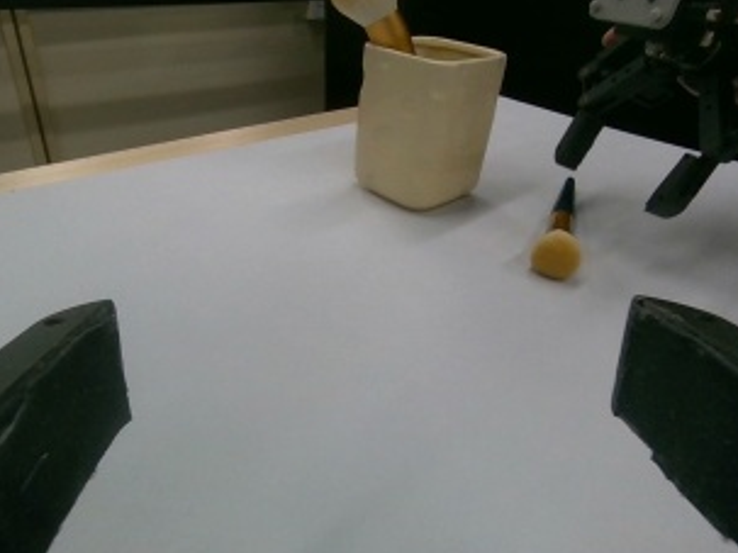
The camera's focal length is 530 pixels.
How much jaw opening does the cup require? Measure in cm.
9.9
